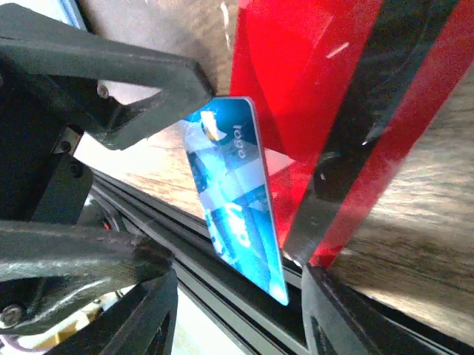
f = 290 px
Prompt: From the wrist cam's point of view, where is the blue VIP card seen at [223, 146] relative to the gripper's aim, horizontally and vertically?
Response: That's 7 mm to the left and 36 mm up.

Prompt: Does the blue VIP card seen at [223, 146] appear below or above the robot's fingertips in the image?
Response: In the image, the blue VIP card seen at [223, 146] is above the robot's fingertips.

